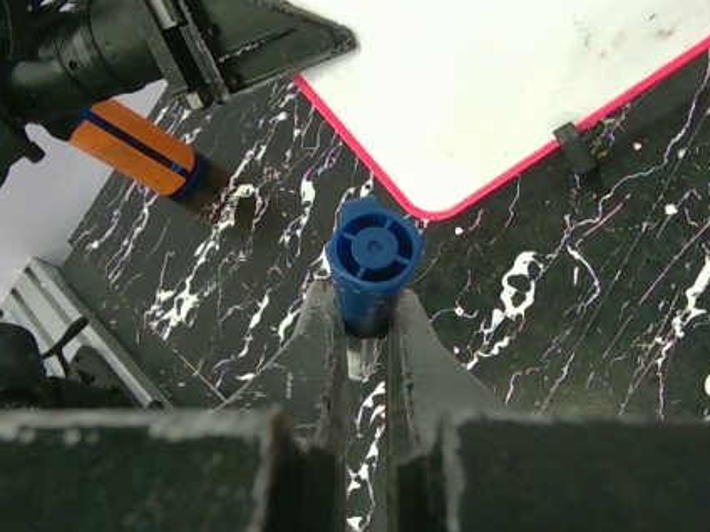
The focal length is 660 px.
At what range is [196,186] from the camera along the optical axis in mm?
651

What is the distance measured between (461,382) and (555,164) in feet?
1.17

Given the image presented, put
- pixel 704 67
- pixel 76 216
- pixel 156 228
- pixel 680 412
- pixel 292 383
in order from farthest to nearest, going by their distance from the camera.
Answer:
pixel 76 216 > pixel 156 228 > pixel 704 67 > pixel 680 412 > pixel 292 383

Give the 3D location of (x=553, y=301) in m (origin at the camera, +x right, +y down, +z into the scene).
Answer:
(0.118, 0.021, 0.387)

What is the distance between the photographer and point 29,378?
0.48 metres

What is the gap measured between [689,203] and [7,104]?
39.6cm

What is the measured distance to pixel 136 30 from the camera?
356 mm

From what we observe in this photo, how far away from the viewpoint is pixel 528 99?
37.6 centimetres

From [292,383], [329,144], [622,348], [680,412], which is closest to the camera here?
[292,383]

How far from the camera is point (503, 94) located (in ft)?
1.24

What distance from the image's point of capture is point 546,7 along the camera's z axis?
34.6 centimetres

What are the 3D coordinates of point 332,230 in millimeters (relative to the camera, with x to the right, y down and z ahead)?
(-18, -29, 518)

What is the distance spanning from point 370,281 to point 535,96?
0.31m

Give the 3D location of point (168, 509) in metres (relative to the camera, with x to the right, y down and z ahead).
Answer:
(-0.009, 0.012, 0.034)

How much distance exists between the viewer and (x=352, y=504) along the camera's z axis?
16.51 inches

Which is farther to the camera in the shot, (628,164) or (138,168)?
(138,168)

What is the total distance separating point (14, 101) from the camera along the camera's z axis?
1.252 ft

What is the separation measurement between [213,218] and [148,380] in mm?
155

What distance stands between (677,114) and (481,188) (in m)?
0.12

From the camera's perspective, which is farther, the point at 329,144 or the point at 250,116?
the point at 250,116

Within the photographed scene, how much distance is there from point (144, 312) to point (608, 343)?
42.9cm

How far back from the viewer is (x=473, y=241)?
0.43 m
